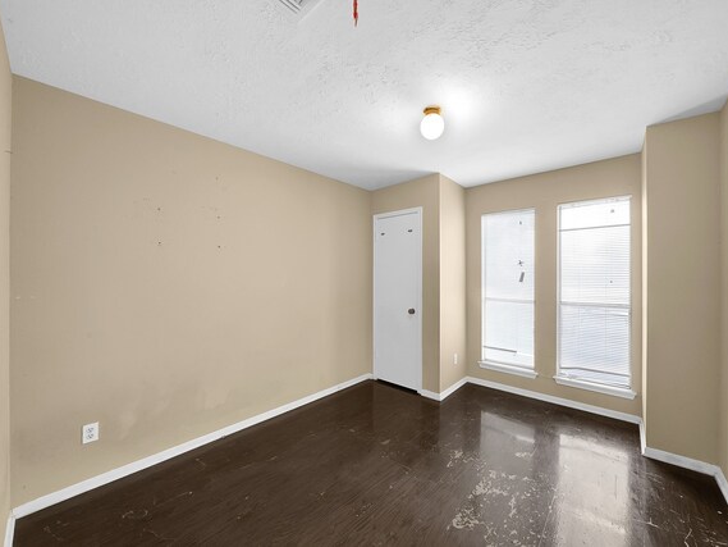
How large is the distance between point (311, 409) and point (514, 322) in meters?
2.48

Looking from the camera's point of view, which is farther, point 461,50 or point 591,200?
point 591,200

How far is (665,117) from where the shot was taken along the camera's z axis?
2.11 metres

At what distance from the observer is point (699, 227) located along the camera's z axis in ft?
6.71

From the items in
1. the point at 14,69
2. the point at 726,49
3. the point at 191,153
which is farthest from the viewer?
the point at 191,153

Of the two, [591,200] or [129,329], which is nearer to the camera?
[129,329]

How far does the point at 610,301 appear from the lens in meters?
2.92

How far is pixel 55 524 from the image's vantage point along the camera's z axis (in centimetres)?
181

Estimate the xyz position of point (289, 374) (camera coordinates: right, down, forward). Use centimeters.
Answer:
(-75, 104, 325)

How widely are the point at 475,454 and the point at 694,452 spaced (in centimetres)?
150

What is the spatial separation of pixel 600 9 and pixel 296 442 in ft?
10.8

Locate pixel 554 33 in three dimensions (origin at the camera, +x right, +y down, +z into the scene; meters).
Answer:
(0.91, -1.14, 1.43)

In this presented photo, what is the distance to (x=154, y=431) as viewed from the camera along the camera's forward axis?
2.36 metres

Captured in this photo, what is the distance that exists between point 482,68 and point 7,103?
99.6 inches

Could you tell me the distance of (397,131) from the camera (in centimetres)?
248

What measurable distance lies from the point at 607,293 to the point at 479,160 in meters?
1.82

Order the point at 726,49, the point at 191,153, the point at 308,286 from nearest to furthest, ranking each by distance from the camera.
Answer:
the point at 726,49, the point at 191,153, the point at 308,286

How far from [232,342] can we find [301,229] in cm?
132

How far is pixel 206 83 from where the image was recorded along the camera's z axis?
1.95 metres

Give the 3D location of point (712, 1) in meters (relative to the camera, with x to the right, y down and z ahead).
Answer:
(1.46, -1.13, 1.23)

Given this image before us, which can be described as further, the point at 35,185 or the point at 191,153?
the point at 191,153

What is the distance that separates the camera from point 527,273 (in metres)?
3.45

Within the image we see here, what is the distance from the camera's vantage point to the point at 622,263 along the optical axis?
9.34 feet
